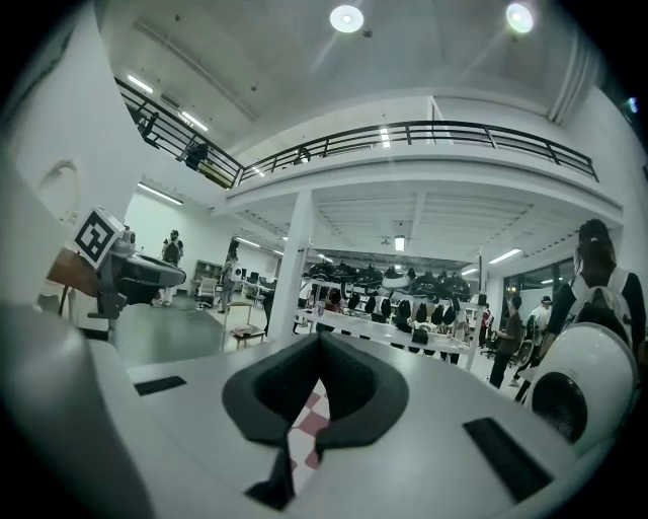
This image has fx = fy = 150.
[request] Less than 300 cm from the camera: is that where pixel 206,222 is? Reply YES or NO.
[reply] NO.
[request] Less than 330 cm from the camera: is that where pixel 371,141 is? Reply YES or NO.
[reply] YES.
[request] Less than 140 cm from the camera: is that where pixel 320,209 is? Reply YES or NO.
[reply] NO.
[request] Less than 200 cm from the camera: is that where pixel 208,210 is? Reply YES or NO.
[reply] NO.
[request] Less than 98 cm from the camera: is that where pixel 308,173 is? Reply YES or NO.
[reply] NO.
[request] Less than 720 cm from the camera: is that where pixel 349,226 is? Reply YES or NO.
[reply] YES.
